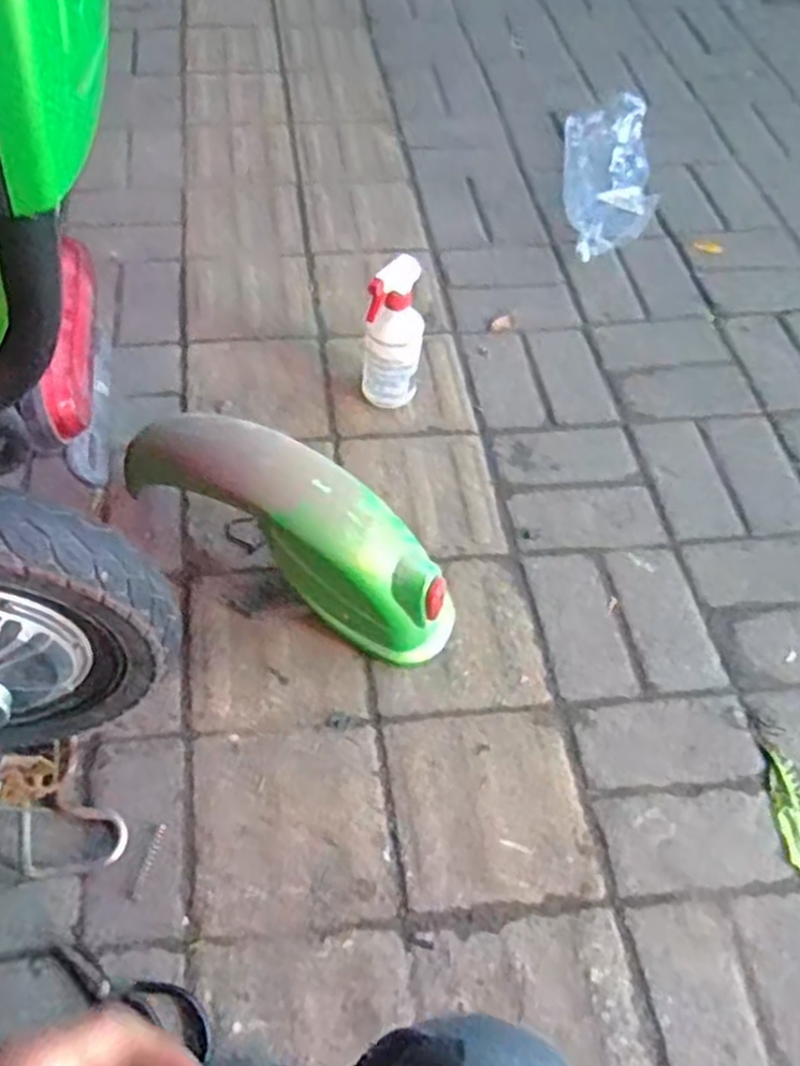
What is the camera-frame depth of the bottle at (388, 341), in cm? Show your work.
Edges: (401, 254), (386, 410)
Actual size across the line of sight: about 19.9 cm
Size in pixels = sqrt((401 - 386)^2 + (410 - 254)^2) = 157 px
Focal length: about 810 px
Depth = focal length * actual size / size in pixels = 810 * 19.9 / 157 = 102.7 cm
